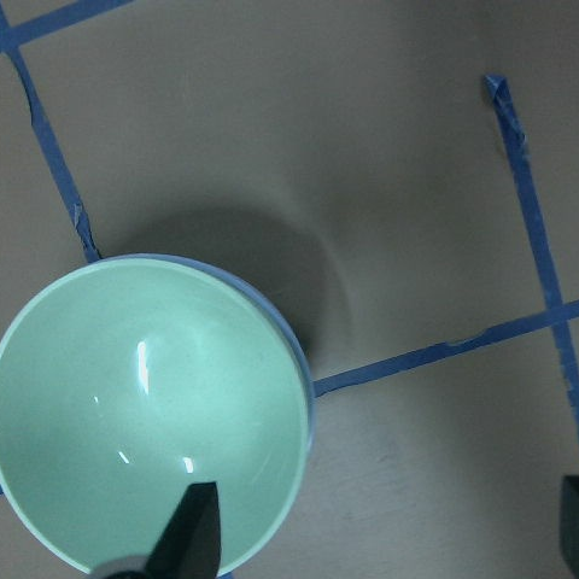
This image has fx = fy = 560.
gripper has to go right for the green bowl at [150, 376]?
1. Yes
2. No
2
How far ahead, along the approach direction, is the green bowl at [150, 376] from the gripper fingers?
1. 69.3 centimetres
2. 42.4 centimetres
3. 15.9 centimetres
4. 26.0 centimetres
3
